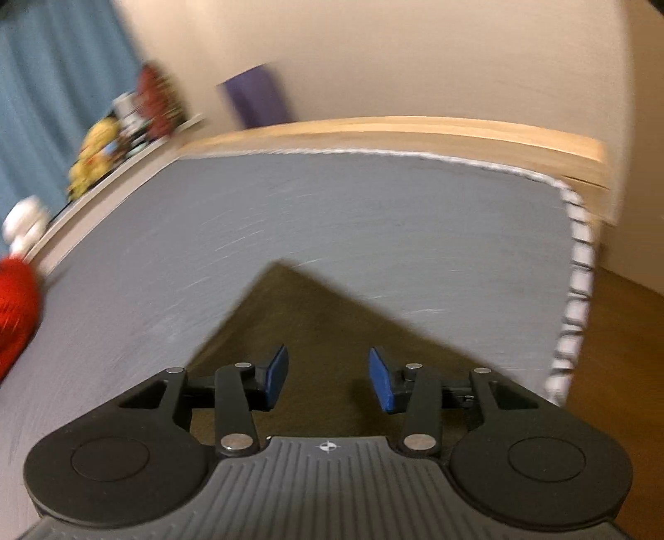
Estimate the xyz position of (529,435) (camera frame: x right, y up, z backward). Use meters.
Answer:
(0.041, -0.032, -0.049)

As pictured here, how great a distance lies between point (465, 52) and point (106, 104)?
1963 mm

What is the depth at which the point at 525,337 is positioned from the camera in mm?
221

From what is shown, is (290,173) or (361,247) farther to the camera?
(290,173)

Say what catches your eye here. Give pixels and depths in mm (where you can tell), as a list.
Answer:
- blue curtain [49,83]
- wooden floor [622,340]
- pants [306,315]: 318 mm

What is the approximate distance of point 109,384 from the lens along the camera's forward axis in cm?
36.7

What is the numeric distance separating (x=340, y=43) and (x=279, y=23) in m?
0.269

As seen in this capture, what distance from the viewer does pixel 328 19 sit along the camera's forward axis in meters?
0.673

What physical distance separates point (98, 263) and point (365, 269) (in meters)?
0.881

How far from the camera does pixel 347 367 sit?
249mm

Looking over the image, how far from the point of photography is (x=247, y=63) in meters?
1.004

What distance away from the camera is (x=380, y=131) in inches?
20.89

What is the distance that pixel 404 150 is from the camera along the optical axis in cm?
50.6

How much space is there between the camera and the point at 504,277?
27.2 centimetres

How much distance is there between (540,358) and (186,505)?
10.03 inches

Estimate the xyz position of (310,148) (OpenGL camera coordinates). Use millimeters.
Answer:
(-42, 279, -616)

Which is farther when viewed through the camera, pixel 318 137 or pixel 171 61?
pixel 171 61

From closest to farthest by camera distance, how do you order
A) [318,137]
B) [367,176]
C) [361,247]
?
1. [361,247]
2. [367,176]
3. [318,137]
